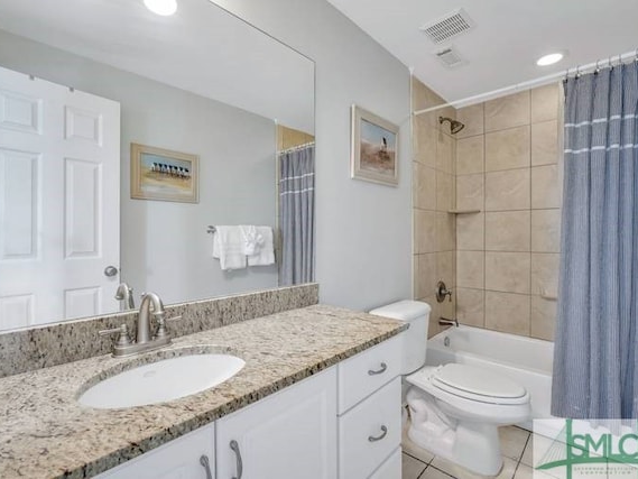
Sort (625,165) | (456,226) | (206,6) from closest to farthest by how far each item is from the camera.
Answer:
(206,6) < (625,165) < (456,226)

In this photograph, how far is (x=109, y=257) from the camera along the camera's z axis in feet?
3.07

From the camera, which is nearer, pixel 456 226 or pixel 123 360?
pixel 123 360

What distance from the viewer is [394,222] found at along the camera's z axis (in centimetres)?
207

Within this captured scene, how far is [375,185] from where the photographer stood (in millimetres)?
1902

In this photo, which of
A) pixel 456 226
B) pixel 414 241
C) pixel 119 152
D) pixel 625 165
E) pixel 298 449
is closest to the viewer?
pixel 298 449

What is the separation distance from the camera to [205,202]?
3.78ft

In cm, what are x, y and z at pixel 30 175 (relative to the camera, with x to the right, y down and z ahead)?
(-73, -16, 80)

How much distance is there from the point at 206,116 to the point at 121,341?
79 centimetres

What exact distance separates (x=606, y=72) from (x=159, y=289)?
7.68ft

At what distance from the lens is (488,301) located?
2.67 metres

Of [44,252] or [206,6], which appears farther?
[206,6]

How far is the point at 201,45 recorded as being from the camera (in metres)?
1.16

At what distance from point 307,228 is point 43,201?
3.12 ft

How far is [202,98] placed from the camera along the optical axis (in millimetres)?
1146

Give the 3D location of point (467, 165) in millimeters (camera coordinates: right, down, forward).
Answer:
(1296, -647, 2790)

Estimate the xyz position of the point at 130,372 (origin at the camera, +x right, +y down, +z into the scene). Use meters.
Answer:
(-0.49, 0.35, 0.83)

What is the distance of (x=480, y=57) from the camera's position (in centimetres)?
203

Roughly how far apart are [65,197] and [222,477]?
0.79 m

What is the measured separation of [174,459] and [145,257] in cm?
62

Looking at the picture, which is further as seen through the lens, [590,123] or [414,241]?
[414,241]

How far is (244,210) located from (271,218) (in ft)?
0.46

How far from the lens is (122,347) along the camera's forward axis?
0.87 metres
